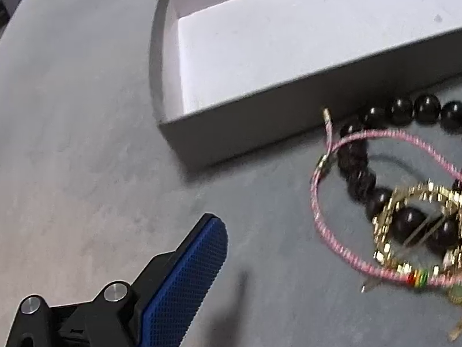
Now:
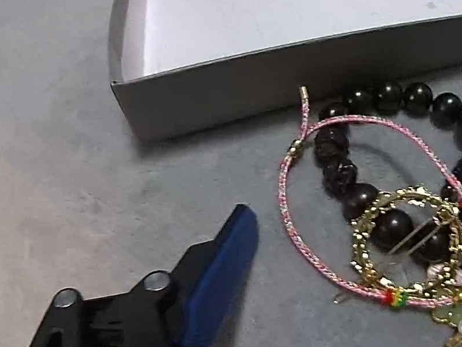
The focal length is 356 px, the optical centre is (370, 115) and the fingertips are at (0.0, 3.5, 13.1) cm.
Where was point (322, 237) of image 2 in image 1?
[348, 235]
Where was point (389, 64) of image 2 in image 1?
[400, 80]
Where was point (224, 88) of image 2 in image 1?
[256, 117]
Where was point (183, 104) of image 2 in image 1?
[221, 133]
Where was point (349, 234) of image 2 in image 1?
[370, 230]
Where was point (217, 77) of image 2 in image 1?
[250, 108]
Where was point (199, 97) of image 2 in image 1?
[235, 127]
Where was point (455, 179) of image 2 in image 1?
out of view
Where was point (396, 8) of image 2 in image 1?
[405, 25]
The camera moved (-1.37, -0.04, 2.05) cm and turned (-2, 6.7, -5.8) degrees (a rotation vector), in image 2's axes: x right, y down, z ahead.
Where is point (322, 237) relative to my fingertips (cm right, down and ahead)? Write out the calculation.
In image 1: (348, 235)
Lens distortion: small
Corrected for the turn = (348, 235) rotated by (2, -6.7, 5.8) degrees = (295, 218)
Shift in x = 295 - 322 = -27 px
Pixels from centre = 295 - 370 = -75 px
Depth = (focal length × move right - pixels from centre × move ahead) / shift = (356 × (-1.37) - (-75) × 2.05) / (-27) = (-487.72 - (-153.75)) / (-27) = -333.97 / (-27) = 12.4 cm
Right of the camera ≈ -1.7 cm
Down from the camera ≈ 4.4 cm
Offset = (right, down, depth) - fingertips = (-1.7, 4.4, 12.4) - (0.0, 3.5, 13.1) = (-1.7, 0.9, -0.7) cm
Between the fingers? yes
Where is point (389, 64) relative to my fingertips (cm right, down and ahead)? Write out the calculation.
In image 1: (400, 80)
Lens distortion: small
Corrected for the turn = (400, 80) rotated by (2, -6.7, 5.8) degrees = (362, 69)
Shift in x = 362 - 389 = -27 px
Pixels from centre = 362 - 370 = -8 px
Depth = (focal length × move right - pixels from centre × move ahead) / shift = (356 × (-1.37) - (-8) × 2.05) / (-27) = (-487.72 - (-16.4)) / (-27) = -471.32 / (-27) = 17.5 cm
Right of the camera = (x - centre x) × depth / focal length = (389 - 370) × 17.5 / 356 = 0.9 cm
Down from the camera = (y - centre y) × depth / focal length = (64 - 115) × 17.5 / 356 = -2.5 cm
Offset = (right, down, depth) - fingertips = (0.9, -2.5, 17.5) - (0.0, 3.5, 13.1) = (0.9, -6.0, 4.4) cm
Between the fingers? no
